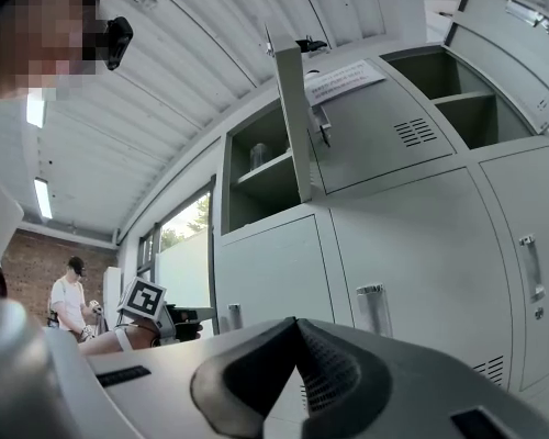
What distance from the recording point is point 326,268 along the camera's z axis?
0.26 m

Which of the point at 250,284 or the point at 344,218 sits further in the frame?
the point at 250,284

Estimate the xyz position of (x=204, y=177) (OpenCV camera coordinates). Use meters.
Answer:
(-0.836, -0.511, 1.940)

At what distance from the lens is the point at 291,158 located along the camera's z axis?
1.548 ft

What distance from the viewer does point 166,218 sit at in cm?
265.0

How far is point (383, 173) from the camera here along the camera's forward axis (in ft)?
0.83

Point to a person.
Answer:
[70, 293]

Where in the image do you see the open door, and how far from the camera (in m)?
[292,117], 0.163 m

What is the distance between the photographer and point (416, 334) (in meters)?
0.15

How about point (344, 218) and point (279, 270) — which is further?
point (279, 270)

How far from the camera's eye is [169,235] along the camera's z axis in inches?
97.68

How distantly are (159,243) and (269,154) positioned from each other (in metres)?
2.94

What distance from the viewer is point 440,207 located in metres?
0.18

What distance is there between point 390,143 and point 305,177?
0.618 ft

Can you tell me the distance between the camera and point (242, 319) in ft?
1.07

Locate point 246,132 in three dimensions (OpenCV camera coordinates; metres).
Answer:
(-0.112, -0.337, 0.615)

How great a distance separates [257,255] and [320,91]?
0.47 metres

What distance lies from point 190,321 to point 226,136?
0.61 m

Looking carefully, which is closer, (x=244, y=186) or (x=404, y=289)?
(x=404, y=289)
